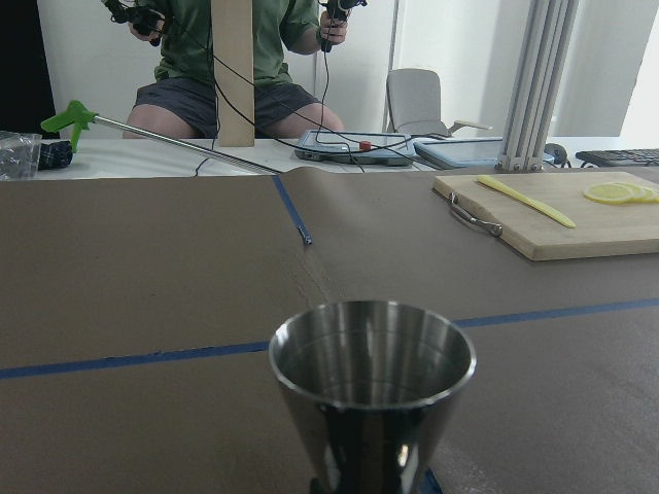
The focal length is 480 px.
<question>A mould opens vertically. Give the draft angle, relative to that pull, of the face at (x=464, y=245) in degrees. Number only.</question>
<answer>90</answer>
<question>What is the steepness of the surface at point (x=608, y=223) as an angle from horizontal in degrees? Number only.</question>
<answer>0</answer>
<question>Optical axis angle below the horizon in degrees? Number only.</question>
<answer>25</answer>
